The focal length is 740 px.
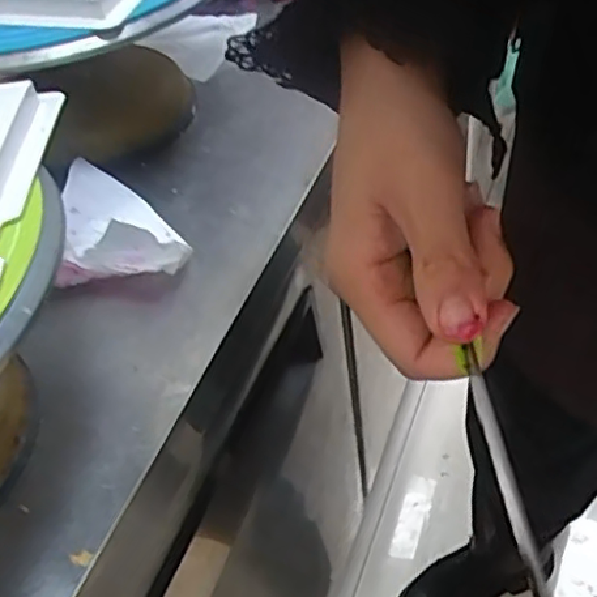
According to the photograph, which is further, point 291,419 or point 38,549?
point 291,419

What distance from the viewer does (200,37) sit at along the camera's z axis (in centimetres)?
76.3

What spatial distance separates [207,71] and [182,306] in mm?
329

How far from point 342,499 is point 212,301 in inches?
20.36

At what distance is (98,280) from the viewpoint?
515 mm

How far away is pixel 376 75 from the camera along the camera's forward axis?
300mm

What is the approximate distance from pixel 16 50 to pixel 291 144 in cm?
22.4

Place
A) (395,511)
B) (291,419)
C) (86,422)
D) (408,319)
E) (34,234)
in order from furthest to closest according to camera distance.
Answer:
(395,511) → (291,419) → (86,422) → (34,234) → (408,319)

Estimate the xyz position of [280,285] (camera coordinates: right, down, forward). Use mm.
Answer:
(-15, -11, 601)

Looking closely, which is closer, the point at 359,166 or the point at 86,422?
the point at 359,166

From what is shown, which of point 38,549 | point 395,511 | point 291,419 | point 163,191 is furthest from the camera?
point 395,511

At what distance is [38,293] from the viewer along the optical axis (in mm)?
324

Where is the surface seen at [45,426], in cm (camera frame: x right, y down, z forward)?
(-14.9, 7.5, 43.6)

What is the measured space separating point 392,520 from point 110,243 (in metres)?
0.95

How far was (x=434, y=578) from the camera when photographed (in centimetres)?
110.1

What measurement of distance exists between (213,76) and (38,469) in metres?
0.45

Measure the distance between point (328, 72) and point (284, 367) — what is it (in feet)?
1.09

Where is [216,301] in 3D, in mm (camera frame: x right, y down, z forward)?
(-56, 2, 500)

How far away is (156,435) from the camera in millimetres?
429

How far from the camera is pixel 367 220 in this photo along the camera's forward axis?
0.28m

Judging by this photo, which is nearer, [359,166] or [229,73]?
[359,166]

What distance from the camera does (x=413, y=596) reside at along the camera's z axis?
1.10 meters

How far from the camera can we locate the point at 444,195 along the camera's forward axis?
26.6 cm
